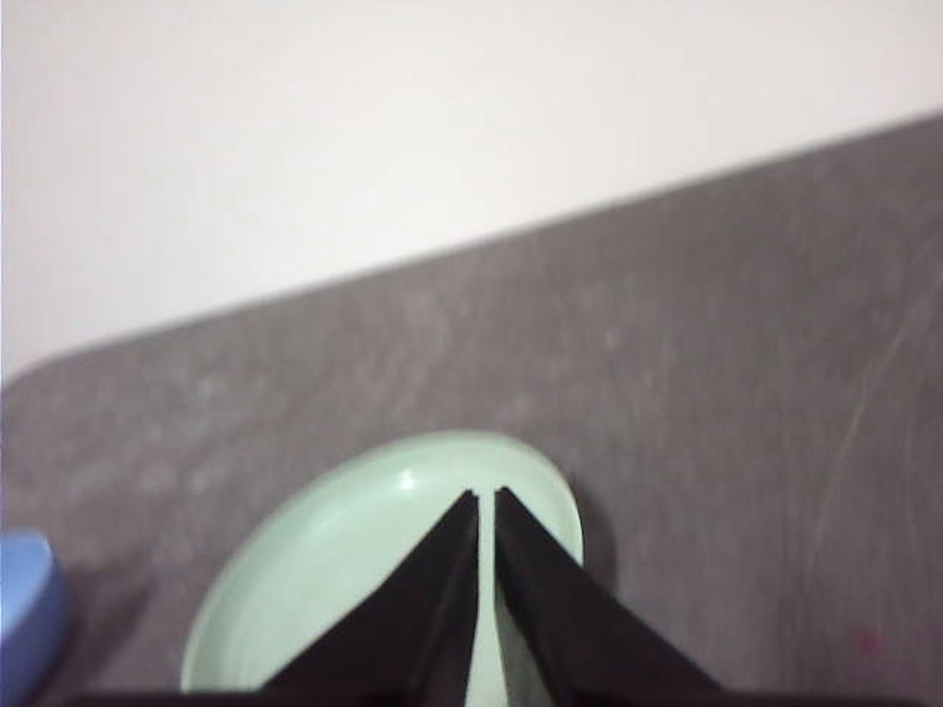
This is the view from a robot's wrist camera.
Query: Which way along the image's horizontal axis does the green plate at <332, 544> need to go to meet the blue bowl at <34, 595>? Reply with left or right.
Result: Left.
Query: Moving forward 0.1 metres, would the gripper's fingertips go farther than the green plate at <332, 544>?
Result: No.
